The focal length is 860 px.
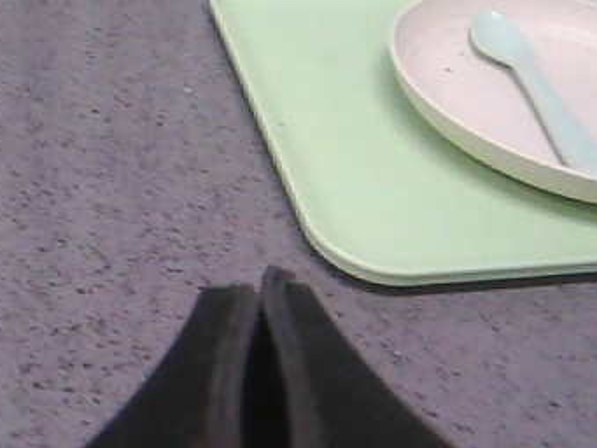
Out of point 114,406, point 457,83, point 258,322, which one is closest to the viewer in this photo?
point 258,322

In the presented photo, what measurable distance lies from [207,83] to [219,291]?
335mm

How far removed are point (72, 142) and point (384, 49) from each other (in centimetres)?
19.8

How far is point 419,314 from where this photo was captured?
0.337 m

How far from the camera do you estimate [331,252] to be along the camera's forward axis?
0.334 meters

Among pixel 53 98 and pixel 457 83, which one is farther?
pixel 457 83

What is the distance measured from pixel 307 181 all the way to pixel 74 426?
15.7 cm

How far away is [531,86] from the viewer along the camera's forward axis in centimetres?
46.4

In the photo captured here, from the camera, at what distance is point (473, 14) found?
511mm

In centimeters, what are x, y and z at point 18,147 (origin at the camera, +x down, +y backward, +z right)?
(-3.3, -37.3, -12.4)

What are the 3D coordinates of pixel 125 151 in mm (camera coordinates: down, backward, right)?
(-33, -383, -78)

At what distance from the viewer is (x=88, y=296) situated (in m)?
0.314

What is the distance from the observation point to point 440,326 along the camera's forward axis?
334mm

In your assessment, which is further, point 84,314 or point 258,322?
point 84,314

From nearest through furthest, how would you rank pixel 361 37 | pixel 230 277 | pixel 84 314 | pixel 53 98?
1. pixel 84 314
2. pixel 230 277
3. pixel 53 98
4. pixel 361 37

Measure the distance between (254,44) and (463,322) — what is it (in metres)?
0.212

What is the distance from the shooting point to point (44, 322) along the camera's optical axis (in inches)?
11.87

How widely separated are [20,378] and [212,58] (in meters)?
0.229

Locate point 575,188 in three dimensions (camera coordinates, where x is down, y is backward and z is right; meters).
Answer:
(-0.016, -0.381, 0.120)

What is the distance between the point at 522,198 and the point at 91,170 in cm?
19.6

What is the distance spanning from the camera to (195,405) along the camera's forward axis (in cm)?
8.7

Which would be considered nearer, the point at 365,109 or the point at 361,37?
the point at 365,109

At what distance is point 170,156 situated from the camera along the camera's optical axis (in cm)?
38.6
